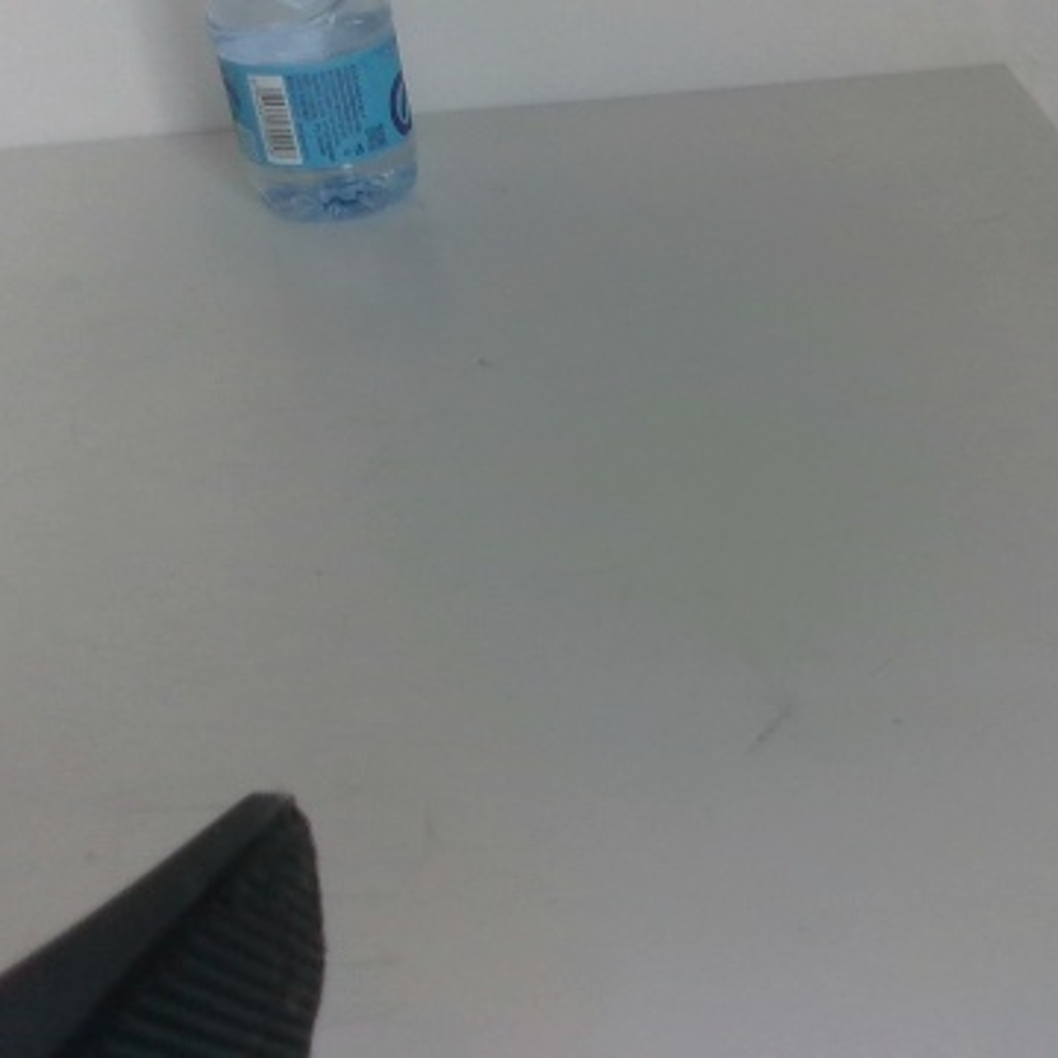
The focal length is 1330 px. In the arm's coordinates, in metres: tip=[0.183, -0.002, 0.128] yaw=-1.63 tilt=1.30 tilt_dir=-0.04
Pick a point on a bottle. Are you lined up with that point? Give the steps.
Bottle: at (304, 48)
Going straight down, the gripper lands: below the image
Offset right in the image ≈ -0.139 m
Offset up in the image ≈ 0.417 m
Image right, in the arm's axes = (cos(yaw), sin(yaw)) = (cos(-1.63), sin(-1.63)) = (-0.059, -0.998)
Image up, in the arm's axes = (-sin(yaw), cos(yaw)) = (0.998, -0.059)
Move = offset right × image right + offset up × image up = -0.139 × (-0.059, -0.998) + 0.417 × (0.998, -0.059) = (0.424, 0.114) m
New position = tip + move = (0.183, -0.002) + (0.424, 0.114) = (0.607, 0.112) m
Distance to move = √(0.424² + 0.114²) = 0.439 m
Lined up (within 0.02 m)? 0.439 ≥ 0.02, so no
